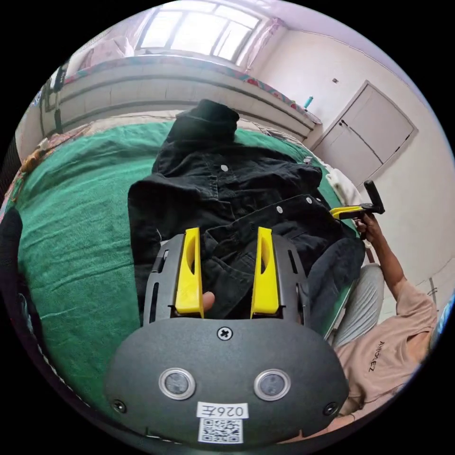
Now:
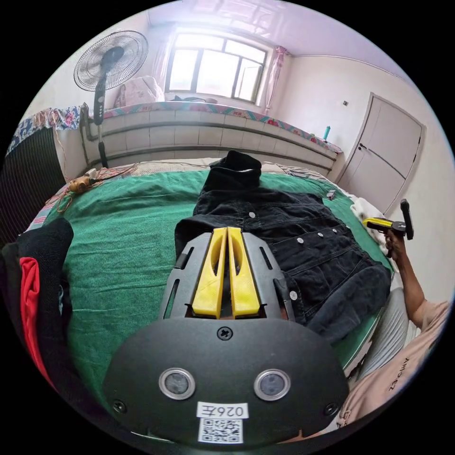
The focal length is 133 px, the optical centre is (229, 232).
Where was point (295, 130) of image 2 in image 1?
[276, 93]
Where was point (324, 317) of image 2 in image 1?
[311, 290]
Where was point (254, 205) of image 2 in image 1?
[226, 158]
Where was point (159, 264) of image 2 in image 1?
[111, 240]
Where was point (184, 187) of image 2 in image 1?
[143, 140]
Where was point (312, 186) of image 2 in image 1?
[290, 149]
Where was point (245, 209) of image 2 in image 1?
[216, 162]
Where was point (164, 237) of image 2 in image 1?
[116, 203]
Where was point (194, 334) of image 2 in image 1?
on the gripper
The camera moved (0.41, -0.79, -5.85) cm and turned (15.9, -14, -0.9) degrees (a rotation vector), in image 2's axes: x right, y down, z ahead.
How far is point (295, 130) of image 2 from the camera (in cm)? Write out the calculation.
Same point in image 1: (276, 93)
Lens distortion: too large to triangulate
Depth ≈ 123.2 cm
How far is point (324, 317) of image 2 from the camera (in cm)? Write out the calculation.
Same point in image 1: (311, 290)
Lens distortion: too large to triangulate
Depth ≈ 18.0 cm
